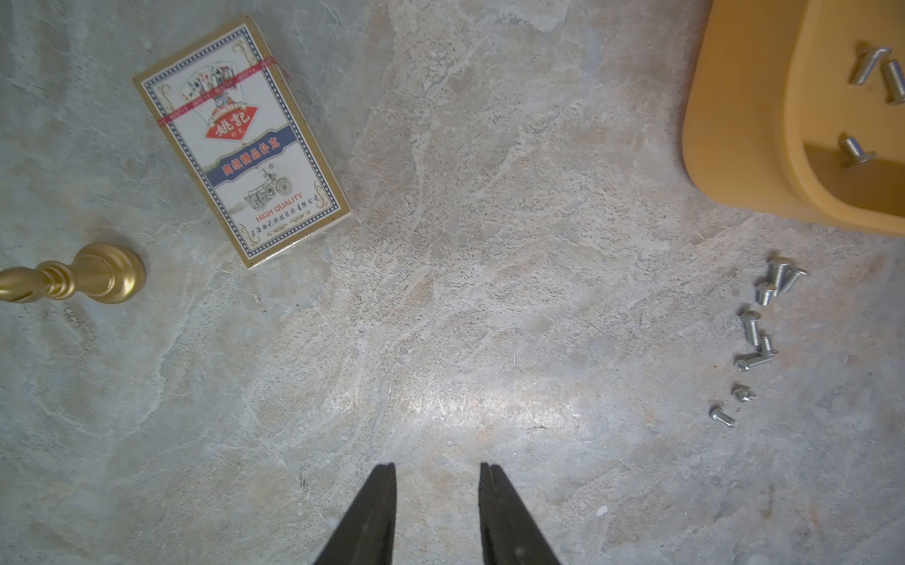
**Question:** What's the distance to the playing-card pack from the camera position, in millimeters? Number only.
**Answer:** 143

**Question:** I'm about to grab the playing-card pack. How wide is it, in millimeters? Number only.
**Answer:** 55

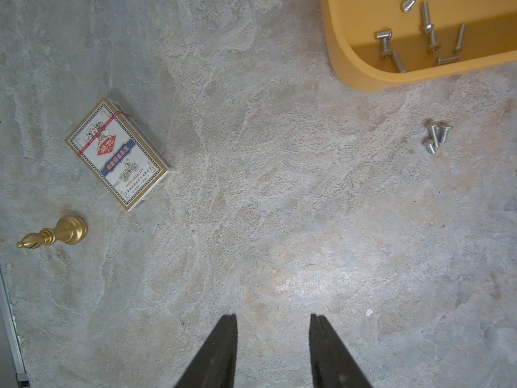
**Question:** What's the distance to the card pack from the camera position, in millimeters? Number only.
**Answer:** 218

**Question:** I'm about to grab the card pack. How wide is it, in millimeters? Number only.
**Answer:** 59

